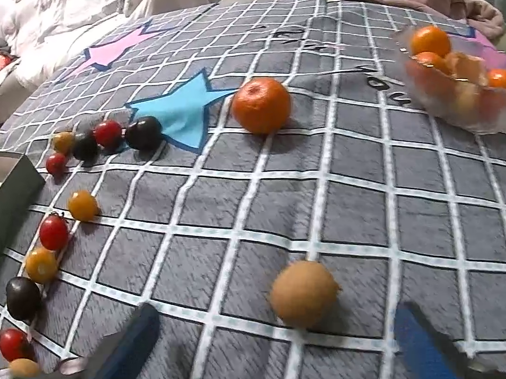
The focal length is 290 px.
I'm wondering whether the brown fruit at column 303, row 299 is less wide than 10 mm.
no
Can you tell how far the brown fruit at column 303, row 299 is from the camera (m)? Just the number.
0.104
